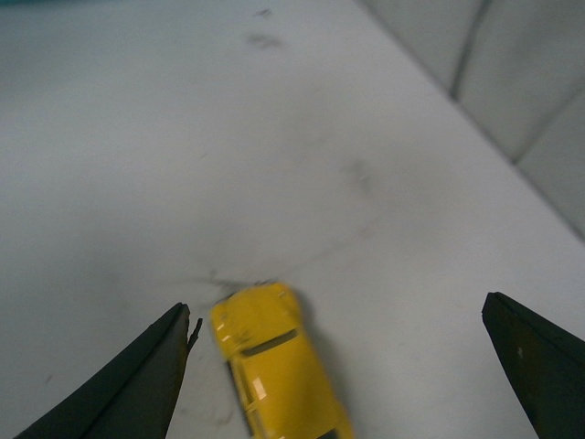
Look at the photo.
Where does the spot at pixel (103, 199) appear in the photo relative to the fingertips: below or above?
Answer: above
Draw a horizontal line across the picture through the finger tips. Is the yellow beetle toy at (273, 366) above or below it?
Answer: below
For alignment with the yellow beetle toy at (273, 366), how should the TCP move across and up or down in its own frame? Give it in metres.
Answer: left 0.017m; down 0.069m
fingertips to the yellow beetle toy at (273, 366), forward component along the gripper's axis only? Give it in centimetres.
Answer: 3.5cm
